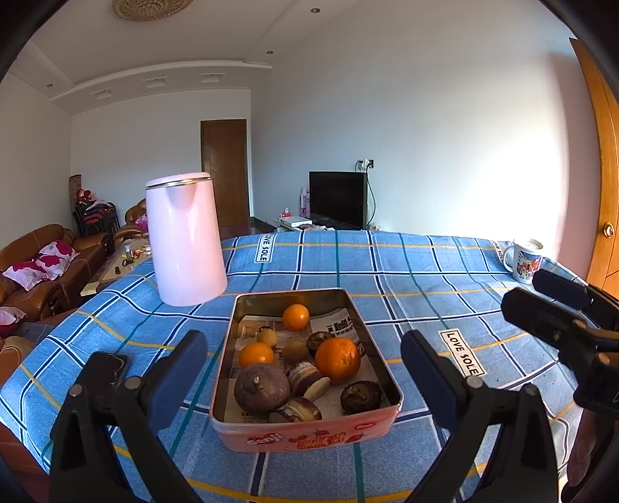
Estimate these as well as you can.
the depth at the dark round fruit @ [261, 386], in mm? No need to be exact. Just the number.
165
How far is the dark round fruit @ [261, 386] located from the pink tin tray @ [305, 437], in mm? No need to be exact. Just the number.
53
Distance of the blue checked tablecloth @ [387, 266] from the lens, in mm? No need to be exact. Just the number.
470
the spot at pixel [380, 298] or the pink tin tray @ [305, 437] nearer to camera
pink tin tray @ [305, 437]
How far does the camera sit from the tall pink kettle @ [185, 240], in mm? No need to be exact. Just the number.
337
